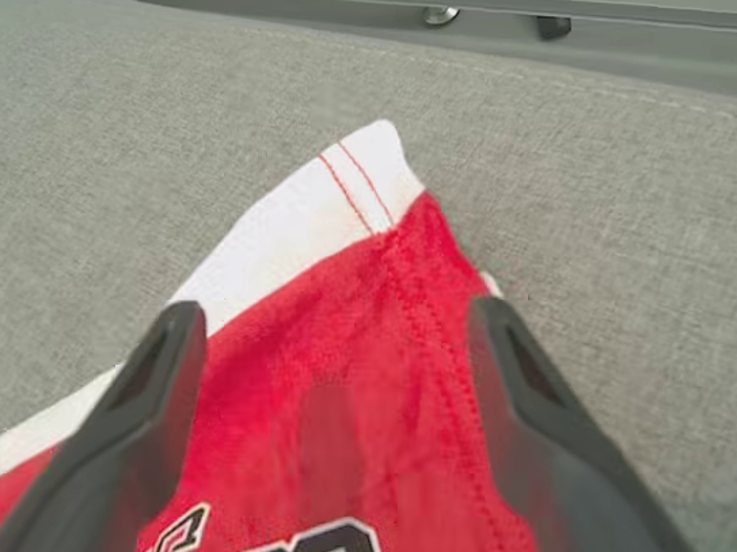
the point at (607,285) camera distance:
16.9 cm
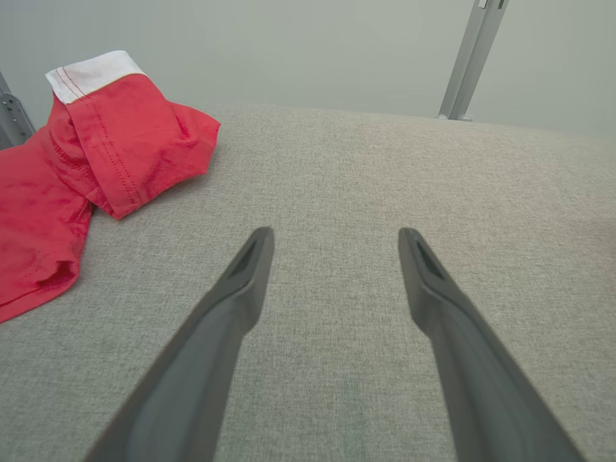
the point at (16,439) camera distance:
13.9 cm
